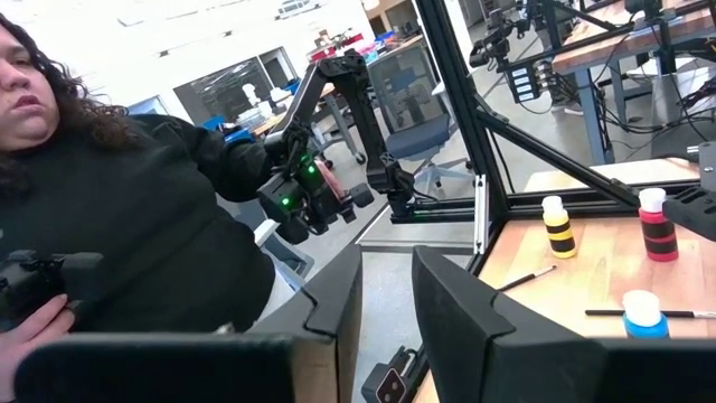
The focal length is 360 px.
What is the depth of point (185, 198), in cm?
58.0
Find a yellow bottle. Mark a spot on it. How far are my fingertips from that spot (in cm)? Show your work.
Where the fingertips would meet: at (391, 260), depth ≈ 10.9 cm
Yellow bottle: at (555, 216), depth ≈ 54.3 cm
Forward = object depth - fingertip depth = 54.3 - 10.9 = 43.4 cm
Right of the fingertips ≈ 28.9 cm
Down from the fingertips ≈ 0.8 cm
Distance = √(forward² + right² + down²) = √(43.4² + 28.9² + 0.8²) = 52.1 cm
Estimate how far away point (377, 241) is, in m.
2.677
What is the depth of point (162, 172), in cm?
57.2
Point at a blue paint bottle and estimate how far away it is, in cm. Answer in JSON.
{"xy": [644, 319], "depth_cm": 33.9}
